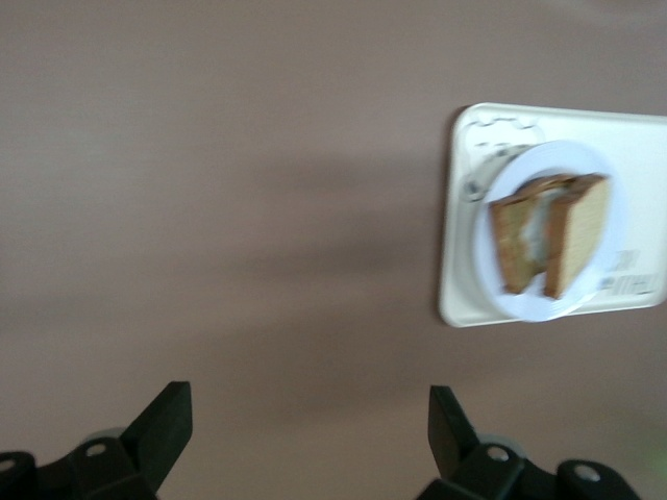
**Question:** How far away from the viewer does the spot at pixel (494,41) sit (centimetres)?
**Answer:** approx. 45.2 centimetres

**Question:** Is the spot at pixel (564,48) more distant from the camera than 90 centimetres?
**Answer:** no

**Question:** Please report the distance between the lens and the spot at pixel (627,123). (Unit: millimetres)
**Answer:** approx. 521 millimetres

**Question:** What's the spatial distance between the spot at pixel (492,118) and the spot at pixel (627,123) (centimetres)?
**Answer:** approx. 20.5 centimetres

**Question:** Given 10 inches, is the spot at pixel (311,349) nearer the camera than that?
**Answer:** no

